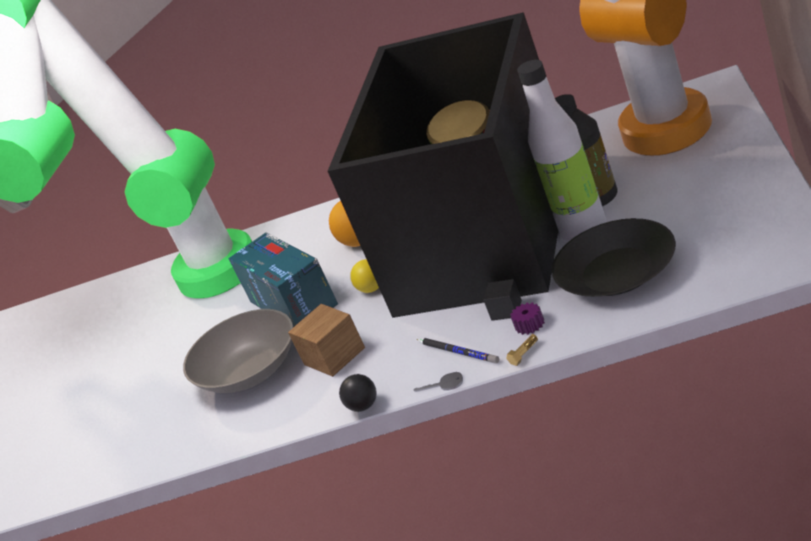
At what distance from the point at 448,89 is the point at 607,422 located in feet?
2.864

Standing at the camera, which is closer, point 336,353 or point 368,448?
point 336,353

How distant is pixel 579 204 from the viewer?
1.661 metres

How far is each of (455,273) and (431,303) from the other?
5.8 cm

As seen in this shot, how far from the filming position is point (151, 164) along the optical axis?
5.873 feet

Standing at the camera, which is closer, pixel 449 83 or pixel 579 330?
pixel 579 330

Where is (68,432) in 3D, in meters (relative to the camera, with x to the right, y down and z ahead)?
(-0.425, 0.204, 1.738)

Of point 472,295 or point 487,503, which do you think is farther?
point 487,503

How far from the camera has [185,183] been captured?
1.791 meters

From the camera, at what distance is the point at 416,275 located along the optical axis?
164.8cm

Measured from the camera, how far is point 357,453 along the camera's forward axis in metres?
2.628

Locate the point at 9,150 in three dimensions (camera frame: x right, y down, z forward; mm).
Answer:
(-470, -143, 1637)

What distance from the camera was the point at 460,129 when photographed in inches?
68.16

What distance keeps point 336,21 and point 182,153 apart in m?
2.669

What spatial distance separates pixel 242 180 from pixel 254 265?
6.556 feet

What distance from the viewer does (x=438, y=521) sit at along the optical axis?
2402mm

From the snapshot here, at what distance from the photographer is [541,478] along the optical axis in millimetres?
2401
